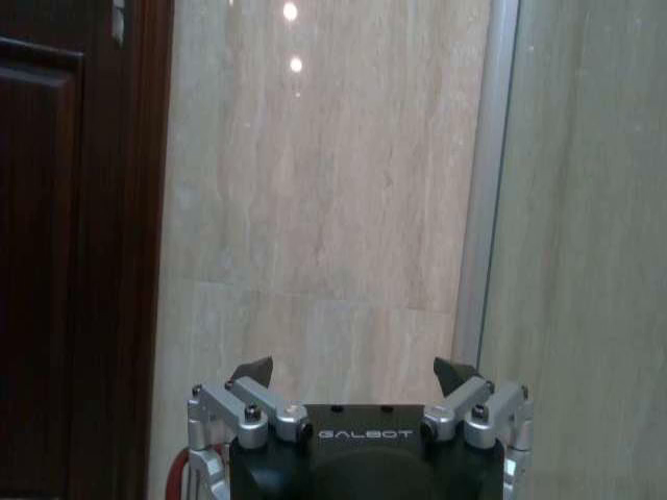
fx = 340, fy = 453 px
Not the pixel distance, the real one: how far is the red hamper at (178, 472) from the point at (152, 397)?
10.8 centimeters
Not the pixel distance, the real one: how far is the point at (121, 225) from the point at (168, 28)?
23.8 centimeters
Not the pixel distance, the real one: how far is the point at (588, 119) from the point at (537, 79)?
11.9 centimeters
